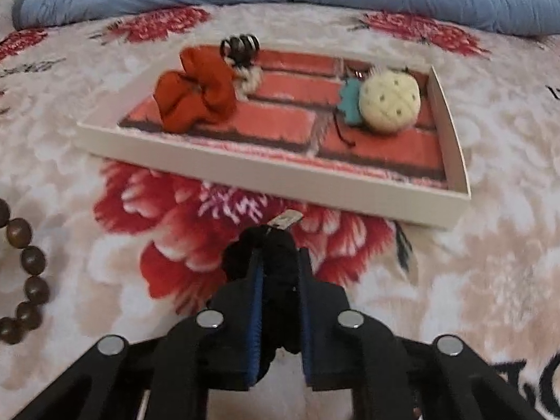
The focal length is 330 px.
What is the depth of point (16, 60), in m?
0.60
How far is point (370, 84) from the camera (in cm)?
27.8
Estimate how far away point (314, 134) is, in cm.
29.7
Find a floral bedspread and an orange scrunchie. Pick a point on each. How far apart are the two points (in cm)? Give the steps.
Floral bedspread: pixel (132, 234), depth ≈ 21.3 cm
Orange scrunchie: pixel (202, 93), depth ≈ 29.9 cm
Offset across the image ≈ 12.4 cm
Depth offset = 29.9 − 21.3 = 8.6 cm
Straight-line distance = √(offset across the image² + depth offset²) = √(12.4² + 8.6²) = 15.1 cm
